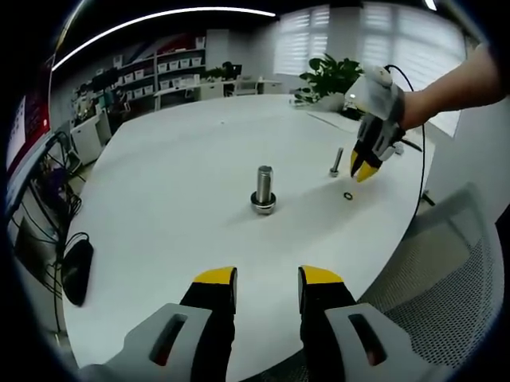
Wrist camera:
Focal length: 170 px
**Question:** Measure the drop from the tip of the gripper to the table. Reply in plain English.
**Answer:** To bring its tips level with the table, the hand must descend 2.5 inches.

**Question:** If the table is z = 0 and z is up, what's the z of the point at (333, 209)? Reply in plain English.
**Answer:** Relative to the table, the height of the point at (333, 209) is 0.0 inches.

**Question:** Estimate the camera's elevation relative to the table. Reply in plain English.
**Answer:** The lens's height over the table is 7.3 inches.

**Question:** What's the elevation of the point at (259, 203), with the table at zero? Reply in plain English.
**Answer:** The point at (259, 203) is 0.7 inches above the table.

